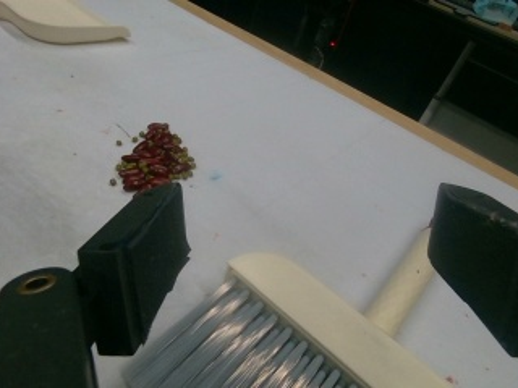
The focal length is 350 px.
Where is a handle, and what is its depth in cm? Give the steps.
Location: (390, 306)
Edges: (395, 272), (421, 290)
Size in pixels = √((421 - 395)² + (290 - 272)²) = 32 px
Real size ≈ 2.1 cm
Distance = focal length · real size / size in pixels = 350 · 2.1 / 32 = 23.0 cm
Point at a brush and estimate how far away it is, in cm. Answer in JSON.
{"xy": [274, 333], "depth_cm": 18.6}
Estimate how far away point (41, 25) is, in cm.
34.3
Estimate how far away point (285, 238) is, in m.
0.243
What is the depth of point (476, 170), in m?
0.409
